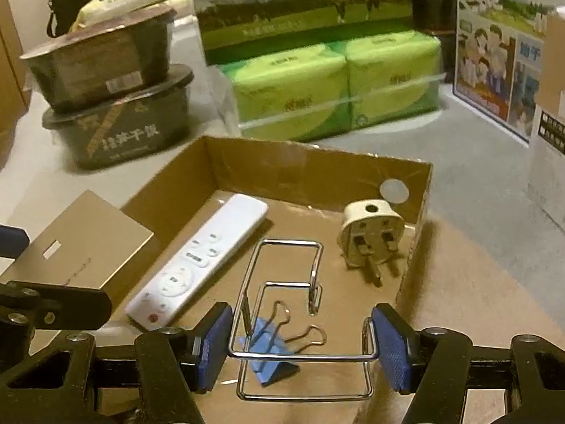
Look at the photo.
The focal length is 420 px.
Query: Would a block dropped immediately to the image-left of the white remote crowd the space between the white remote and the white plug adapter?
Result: no
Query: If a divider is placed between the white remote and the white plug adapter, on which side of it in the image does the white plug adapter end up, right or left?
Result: right
